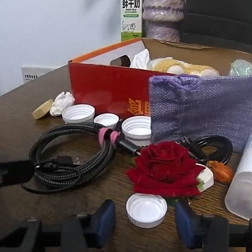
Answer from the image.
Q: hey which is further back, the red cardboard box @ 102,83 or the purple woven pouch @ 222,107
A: The red cardboard box.
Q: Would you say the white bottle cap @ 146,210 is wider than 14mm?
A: Yes.
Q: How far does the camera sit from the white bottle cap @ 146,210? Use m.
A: 0.160m.
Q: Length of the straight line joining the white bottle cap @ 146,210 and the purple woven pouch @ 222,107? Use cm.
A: 11.4cm.
